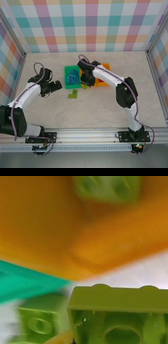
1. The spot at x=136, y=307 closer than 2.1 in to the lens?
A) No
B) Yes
A
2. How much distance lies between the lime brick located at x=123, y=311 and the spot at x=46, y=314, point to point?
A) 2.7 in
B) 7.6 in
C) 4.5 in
C
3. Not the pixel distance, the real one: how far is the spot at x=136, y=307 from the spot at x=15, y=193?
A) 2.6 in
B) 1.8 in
A
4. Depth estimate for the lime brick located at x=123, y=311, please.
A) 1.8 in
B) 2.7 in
B
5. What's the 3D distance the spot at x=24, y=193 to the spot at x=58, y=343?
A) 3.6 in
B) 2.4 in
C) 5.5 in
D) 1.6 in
B
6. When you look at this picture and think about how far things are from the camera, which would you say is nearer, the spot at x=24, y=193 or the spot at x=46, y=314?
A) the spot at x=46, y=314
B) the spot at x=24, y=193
B
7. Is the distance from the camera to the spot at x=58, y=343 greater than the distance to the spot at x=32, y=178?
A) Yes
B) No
B
